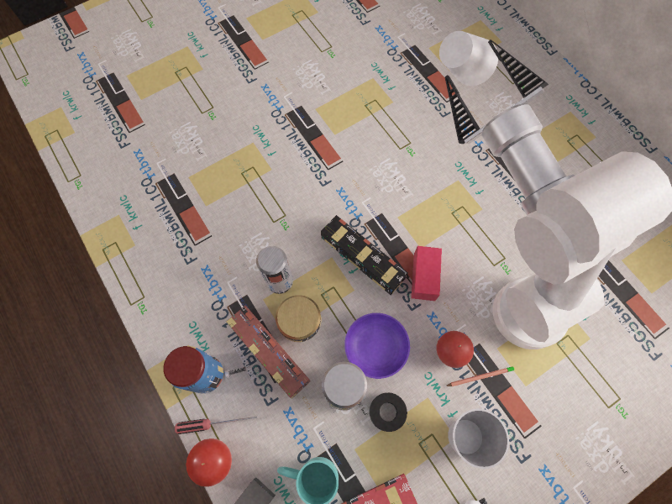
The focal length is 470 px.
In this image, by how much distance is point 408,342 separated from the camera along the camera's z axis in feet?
2.842

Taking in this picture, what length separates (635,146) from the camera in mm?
1042

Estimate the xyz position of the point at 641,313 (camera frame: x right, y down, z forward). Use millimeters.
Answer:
(593, 120, 913)

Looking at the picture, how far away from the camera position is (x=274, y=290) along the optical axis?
2.962 ft

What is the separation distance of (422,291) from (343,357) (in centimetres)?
19.3

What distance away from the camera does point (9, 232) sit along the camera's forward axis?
166.8cm

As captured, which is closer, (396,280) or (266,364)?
(266,364)

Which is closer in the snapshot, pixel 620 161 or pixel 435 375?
pixel 620 161

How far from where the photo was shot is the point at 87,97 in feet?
3.586

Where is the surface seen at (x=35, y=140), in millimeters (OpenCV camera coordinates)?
(-673, -249, 1053)

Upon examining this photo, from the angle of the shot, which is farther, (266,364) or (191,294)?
(191,294)

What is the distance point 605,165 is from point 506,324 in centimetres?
37.7

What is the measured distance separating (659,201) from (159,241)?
0.855 metres

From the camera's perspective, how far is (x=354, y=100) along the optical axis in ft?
3.568

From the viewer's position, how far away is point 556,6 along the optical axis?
3.526 ft

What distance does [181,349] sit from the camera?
75.6cm

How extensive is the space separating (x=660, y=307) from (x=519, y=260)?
27.9 cm
